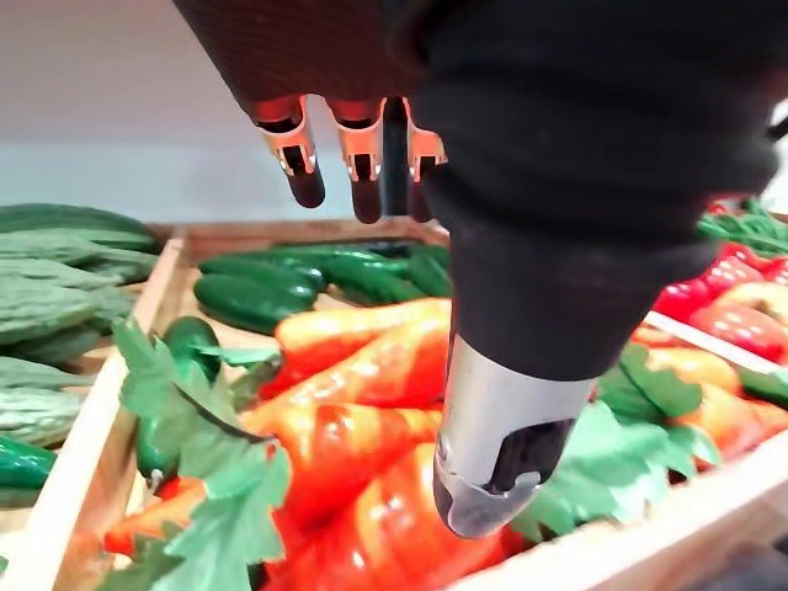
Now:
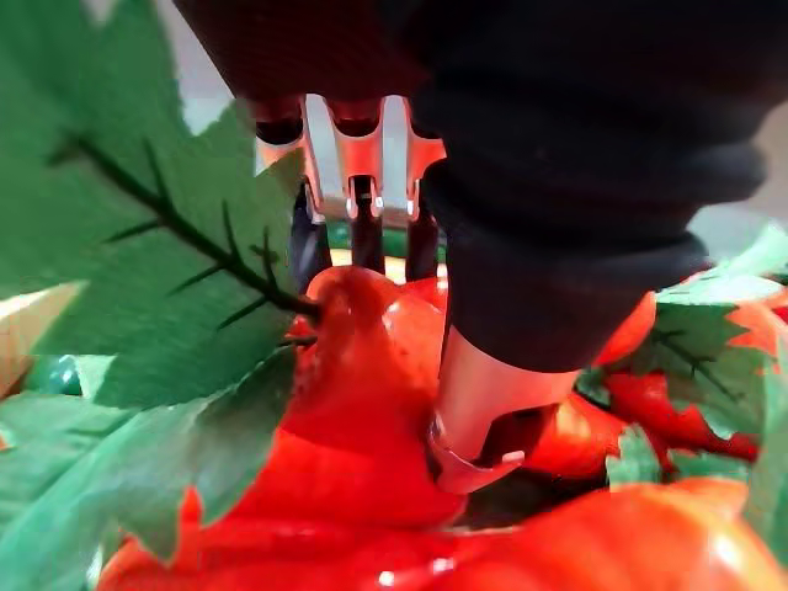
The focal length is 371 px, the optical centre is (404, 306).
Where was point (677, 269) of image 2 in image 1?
on the gripper
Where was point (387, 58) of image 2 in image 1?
on the gripper
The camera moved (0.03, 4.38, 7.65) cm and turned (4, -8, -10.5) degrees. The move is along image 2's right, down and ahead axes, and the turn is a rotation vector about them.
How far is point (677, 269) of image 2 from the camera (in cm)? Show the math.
Same point in image 1: it moves with the camera, so can't triangulate
Estimated depth ≈ 5.7 cm
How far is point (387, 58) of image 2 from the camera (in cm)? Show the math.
Same point in image 1: it moves with the camera, so can't triangulate
Estimated depth ≈ 7.0 cm
